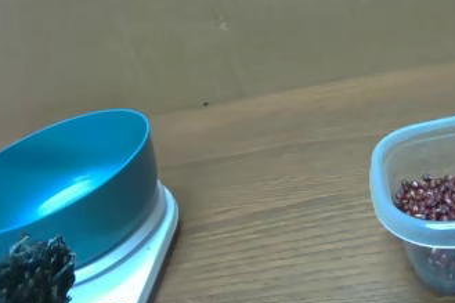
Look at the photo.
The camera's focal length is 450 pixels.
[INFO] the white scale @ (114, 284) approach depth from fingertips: 176 millimeters
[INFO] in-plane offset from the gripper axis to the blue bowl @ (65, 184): 222 millimeters to the left, then 182 millimeters down
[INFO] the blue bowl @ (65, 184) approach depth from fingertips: 286 millimeters
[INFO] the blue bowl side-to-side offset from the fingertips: 222 millimeters to the left
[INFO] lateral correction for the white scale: left
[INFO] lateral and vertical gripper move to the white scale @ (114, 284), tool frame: 136 millimeters to the left, then 194 millimeters down
